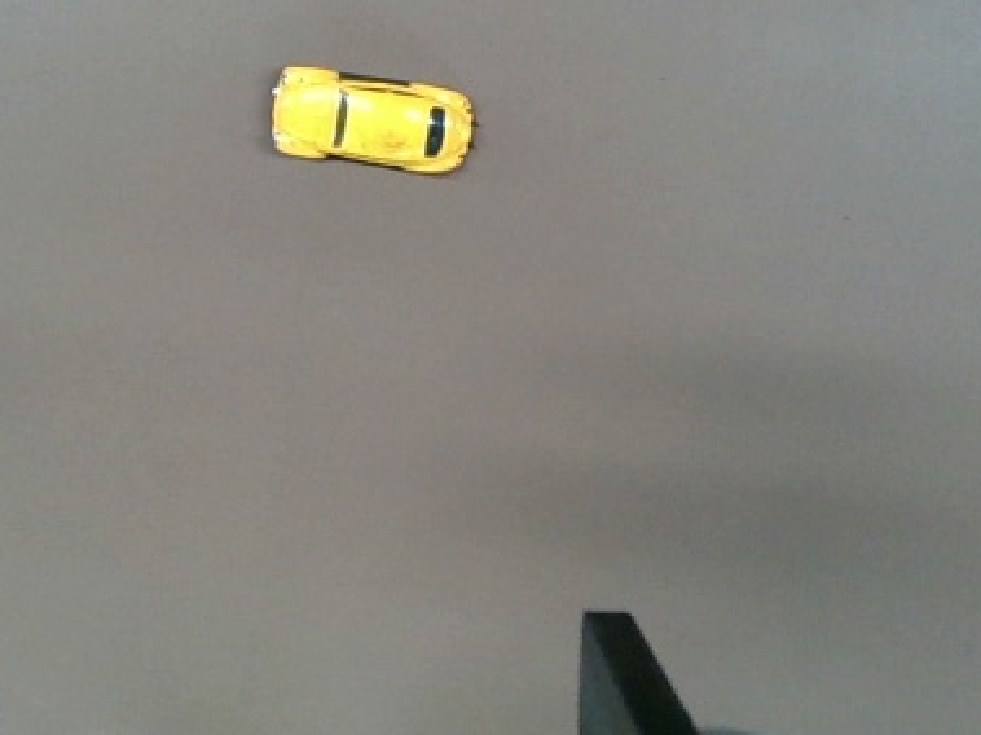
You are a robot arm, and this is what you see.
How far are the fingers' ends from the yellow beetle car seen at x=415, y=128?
37.9 centimeters

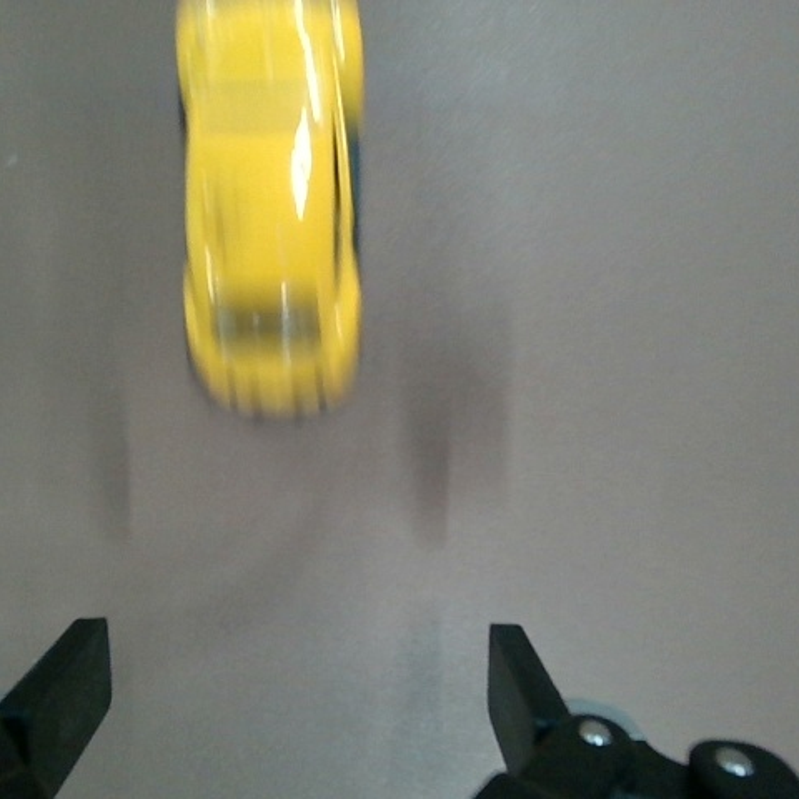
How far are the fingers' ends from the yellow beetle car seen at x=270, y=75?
13.2 centimeters

